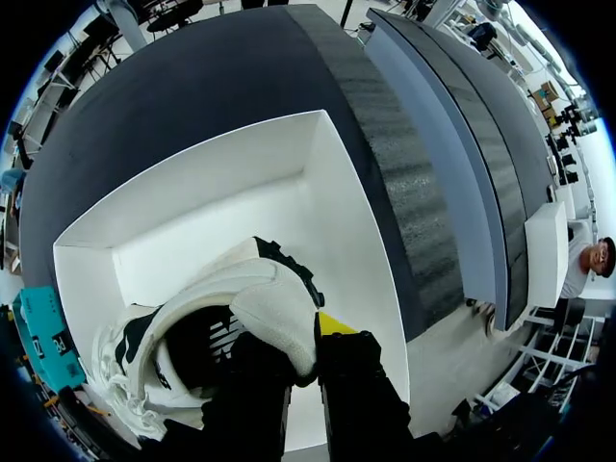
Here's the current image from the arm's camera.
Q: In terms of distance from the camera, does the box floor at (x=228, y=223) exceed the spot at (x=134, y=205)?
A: Yes
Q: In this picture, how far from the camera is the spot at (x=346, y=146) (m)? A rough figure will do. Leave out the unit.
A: 0.29
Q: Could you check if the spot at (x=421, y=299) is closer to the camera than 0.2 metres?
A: No
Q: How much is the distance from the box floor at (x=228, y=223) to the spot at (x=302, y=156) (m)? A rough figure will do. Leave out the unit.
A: 0.13
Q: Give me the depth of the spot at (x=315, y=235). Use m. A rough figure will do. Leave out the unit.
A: 0.28
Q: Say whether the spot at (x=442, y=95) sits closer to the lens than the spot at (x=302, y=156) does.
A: No
